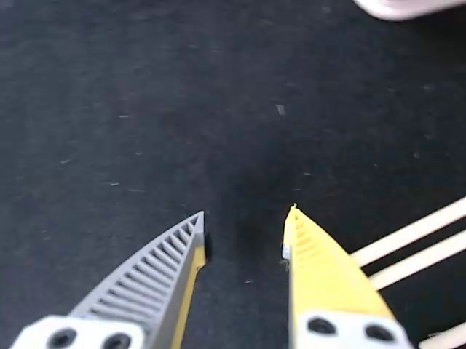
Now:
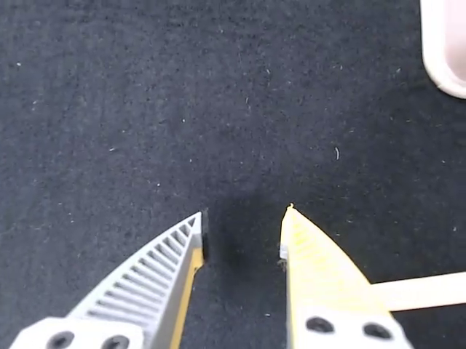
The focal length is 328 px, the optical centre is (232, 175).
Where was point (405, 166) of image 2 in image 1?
[351, 104]
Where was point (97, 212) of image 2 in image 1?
[68, 224]
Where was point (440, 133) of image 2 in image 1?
[379, 61]
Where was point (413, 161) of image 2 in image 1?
[357, 97]
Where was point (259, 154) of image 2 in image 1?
[204, 130]
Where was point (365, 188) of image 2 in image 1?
[315, 137]
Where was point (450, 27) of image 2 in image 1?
out of view
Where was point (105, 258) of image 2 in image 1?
[87, 265]
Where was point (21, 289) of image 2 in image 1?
[22, 310]
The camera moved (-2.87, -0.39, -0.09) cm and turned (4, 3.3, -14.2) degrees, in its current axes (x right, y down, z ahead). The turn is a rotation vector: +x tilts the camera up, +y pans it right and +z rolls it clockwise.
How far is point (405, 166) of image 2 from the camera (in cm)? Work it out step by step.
In image 1: (351, 104)
Lens distortion: small
Corrected for the turn = (351, 104) rotated by (-4, -3.3, 14.2) degrees = (340, 157)
Shift in x = 340 − 405 = -65 px
Pixels from centre = 340 − 232 = 108 px
Depth = (focal length × move right − pixels from centre × move ahead) ÷ shift = (328 × (-2.87) − 108 × (-0.09)) ÷ (-65) = (-941.36 − (-9.72)) ÷ (-65) = -931.64 ÷ (-65) = 14.3 cm
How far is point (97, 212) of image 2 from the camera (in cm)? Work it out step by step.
In image 1: (68, 224)
Lens distortion: small
Corrected for the turn = (68, 224) rotated by (-4, -3.3, 14.2) degrees = (32, 203)
Shift in x = 32 − 97 = -65 px
Pixels from centre = 32 − 232 = -200 px
Depth = (focal length × move right − pixels from centre × move ahead) ÷ shift = (328 × (-2.87) − (-200) × (-0.09)) ÷ (-65) = (-941.36 − 18) ÷ (-65) = -959.36 ÷ (-65) = 14.8 cm
